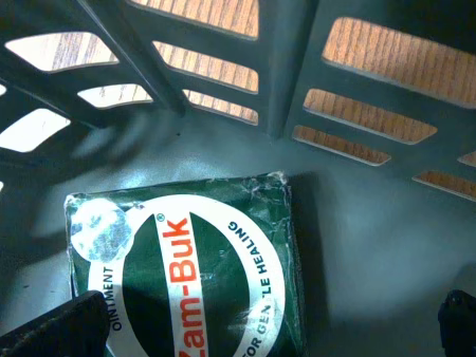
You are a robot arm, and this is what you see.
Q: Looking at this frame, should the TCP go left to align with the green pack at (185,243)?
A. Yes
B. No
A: A. Yes
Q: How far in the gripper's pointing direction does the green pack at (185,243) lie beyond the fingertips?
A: 9 millimeters.
